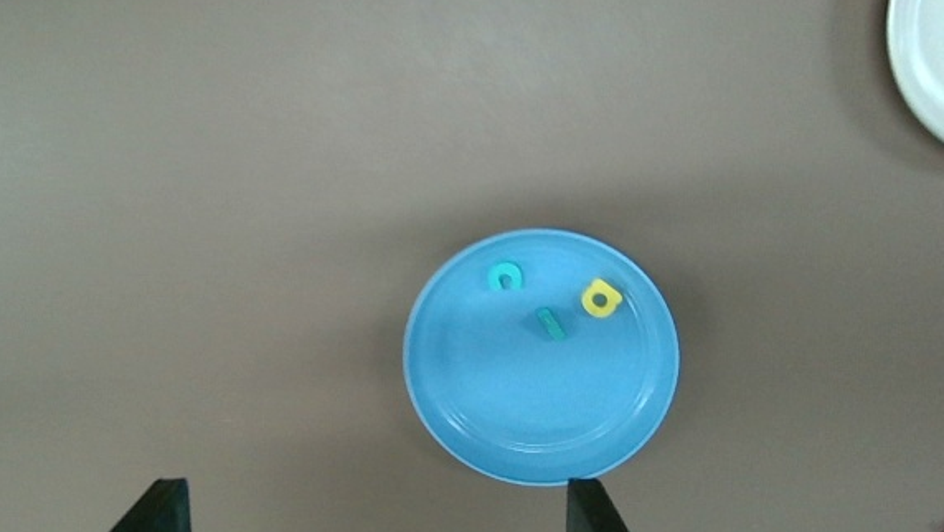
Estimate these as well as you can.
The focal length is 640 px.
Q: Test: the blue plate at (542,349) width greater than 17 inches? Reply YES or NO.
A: NO
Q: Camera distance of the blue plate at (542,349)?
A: 18.8 inches
